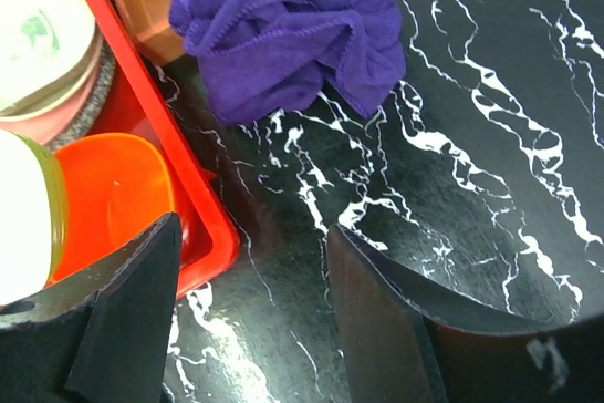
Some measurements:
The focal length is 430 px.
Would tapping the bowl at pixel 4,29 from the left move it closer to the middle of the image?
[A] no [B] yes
B
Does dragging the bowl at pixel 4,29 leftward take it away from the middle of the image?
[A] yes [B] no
A
